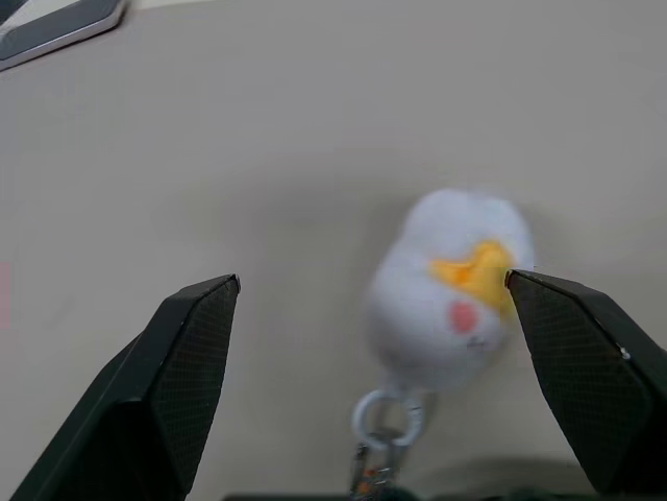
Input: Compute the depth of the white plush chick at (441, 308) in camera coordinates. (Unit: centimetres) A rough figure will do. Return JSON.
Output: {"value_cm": 11}
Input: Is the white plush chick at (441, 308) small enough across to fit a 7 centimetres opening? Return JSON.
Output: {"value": true}
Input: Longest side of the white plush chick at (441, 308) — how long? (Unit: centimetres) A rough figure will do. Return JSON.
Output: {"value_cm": 7}
